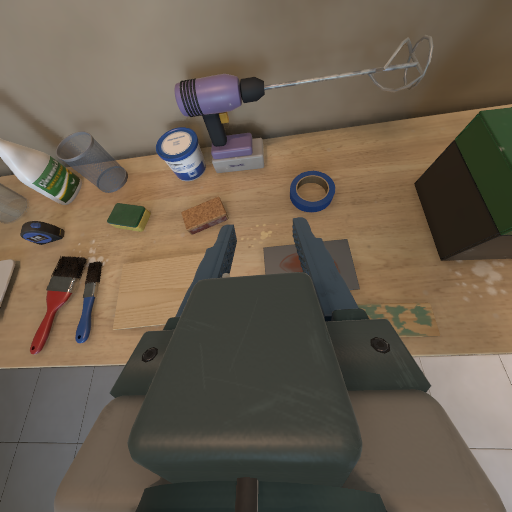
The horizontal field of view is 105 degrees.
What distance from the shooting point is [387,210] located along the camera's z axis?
0.478 meters

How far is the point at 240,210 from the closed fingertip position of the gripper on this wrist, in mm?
380

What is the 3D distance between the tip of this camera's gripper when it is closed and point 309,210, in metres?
0.364

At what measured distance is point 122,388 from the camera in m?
0.052

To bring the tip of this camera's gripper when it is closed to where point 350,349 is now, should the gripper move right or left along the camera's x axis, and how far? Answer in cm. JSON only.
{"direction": "right", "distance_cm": 1.9}

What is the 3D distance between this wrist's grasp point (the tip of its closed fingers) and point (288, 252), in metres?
0.307

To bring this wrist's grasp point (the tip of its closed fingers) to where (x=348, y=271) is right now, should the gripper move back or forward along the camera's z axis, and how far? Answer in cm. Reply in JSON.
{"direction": "forward", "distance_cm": 26.6}

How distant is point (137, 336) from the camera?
1.458 feet

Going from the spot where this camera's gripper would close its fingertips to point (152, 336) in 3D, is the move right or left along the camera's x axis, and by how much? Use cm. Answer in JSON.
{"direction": "left", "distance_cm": 4.1}

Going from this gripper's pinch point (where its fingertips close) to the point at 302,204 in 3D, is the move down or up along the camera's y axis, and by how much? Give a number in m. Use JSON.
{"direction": "up", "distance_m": 0.106}

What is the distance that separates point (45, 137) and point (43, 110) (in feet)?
0.339

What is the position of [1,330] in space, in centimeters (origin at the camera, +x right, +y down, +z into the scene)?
(-64.1, 18.8, 49.1)

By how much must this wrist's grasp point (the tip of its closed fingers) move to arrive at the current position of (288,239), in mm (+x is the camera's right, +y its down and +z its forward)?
(74, -19, 316)

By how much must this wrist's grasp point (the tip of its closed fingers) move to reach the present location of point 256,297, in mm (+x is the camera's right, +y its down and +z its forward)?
(-7, 32, -123)

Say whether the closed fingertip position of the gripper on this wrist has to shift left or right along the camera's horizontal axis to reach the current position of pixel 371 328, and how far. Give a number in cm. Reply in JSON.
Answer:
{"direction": "right", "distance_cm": 2.8}

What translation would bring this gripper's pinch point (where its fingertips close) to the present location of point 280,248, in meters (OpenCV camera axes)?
(0.053, 0.004, 0.305)

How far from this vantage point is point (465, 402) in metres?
1.002

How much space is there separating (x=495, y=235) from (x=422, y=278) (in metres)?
0.133

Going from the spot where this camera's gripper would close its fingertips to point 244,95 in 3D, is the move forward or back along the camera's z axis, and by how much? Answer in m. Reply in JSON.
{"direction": "forward", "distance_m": 0.237}

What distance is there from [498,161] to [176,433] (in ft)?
1.670
